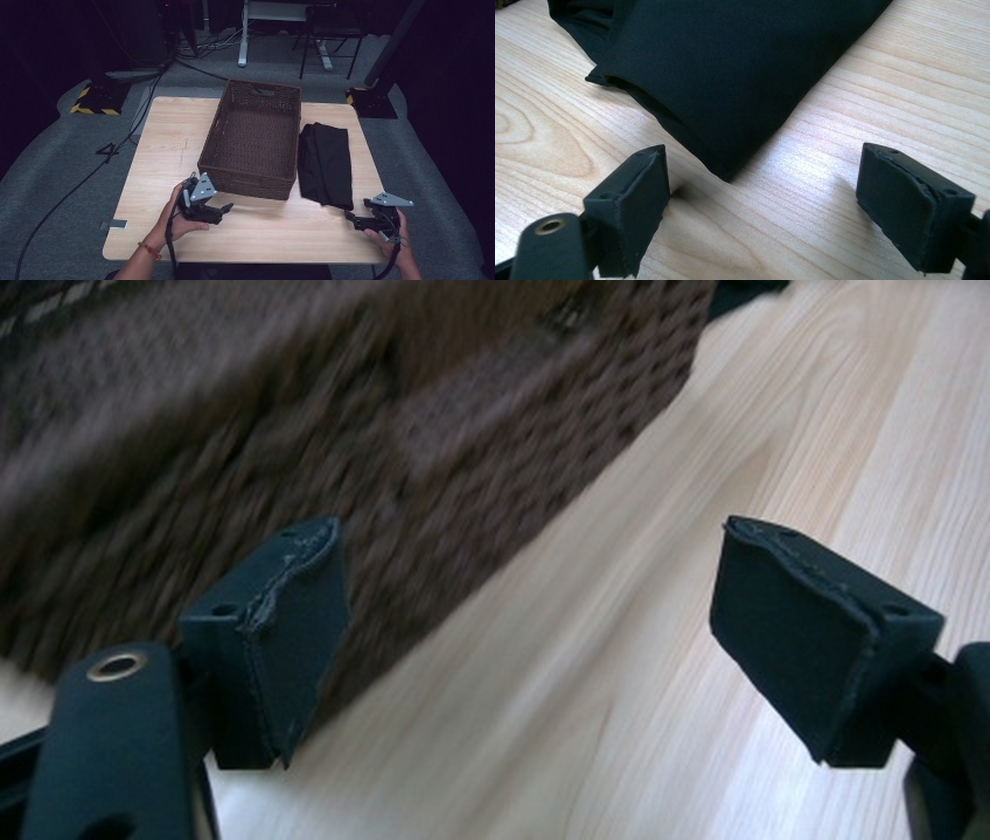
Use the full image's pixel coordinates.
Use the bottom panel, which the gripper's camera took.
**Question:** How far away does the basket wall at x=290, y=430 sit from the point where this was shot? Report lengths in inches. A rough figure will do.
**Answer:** Maybe 4 in.

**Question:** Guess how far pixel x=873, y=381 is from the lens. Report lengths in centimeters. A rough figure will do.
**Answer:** Pixel x=873, y=381 sits about 26 cm away.

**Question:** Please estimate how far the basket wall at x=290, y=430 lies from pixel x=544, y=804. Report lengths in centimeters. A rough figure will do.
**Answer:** Roughly 13 cm.

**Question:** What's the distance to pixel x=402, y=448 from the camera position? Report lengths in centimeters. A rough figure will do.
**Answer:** Close to 14 cm.

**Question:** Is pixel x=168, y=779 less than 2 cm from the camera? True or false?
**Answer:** False

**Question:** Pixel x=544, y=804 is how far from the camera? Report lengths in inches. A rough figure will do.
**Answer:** Around 6 in.

